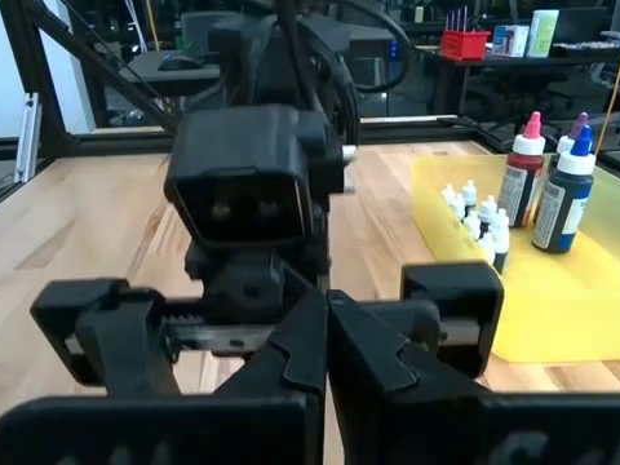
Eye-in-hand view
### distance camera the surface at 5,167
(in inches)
approximately 28.5 in

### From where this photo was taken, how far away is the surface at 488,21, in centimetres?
approximately 260.8 cm

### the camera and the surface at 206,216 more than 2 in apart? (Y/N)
Y

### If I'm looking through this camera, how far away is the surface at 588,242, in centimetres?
approximately 44.8 cm

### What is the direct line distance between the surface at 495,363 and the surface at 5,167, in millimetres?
approximately 825 mm

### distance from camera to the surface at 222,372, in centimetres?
approximately 28.9 cm

